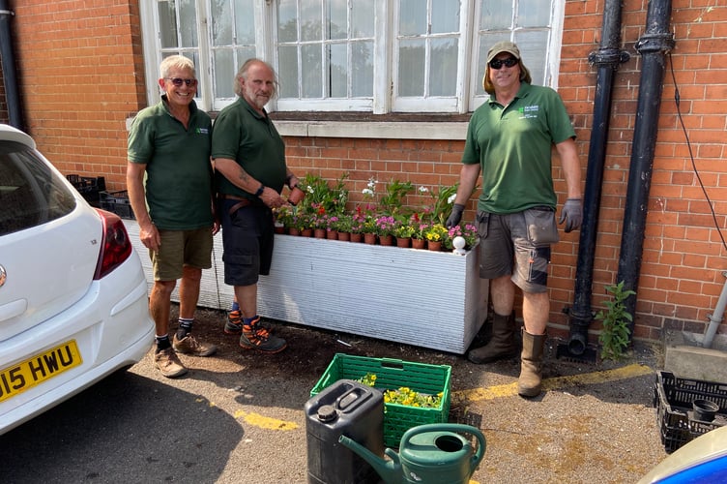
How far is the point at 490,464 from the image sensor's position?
10.0ft

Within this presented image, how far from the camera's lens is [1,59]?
679cm

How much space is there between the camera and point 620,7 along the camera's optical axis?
3.91 metres

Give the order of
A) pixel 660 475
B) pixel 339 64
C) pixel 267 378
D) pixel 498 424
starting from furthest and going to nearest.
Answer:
pixel 339 64, pixel 267 378, pixel 498 424, pixel 660 475

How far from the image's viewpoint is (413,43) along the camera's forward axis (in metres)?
4.95

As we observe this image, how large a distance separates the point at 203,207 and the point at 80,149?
11.5 feet

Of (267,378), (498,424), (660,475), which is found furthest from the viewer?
(267,378)

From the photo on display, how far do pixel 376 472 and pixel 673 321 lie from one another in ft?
9.17

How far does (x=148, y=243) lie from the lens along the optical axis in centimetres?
383

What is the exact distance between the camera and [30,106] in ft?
22.6

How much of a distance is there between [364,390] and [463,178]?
6.65ft

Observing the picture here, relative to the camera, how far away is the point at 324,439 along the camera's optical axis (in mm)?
2537

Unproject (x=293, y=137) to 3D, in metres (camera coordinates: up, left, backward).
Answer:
(0.99, 0.67, -5.37)

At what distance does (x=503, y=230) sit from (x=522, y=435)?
1370 mm

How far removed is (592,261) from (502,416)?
1.50 meters

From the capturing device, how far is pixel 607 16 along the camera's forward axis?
12.9 ft

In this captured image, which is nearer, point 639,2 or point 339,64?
point 639,2

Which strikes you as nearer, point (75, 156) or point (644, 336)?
point (644, 336)

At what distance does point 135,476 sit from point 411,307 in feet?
7.22

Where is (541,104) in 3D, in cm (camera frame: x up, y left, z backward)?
(90, -116, -366)

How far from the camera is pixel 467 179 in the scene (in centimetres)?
419

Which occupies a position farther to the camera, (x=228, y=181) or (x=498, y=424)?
(x=228, y=181)

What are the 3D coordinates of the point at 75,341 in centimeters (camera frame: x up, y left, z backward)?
(-51, 149, -292)
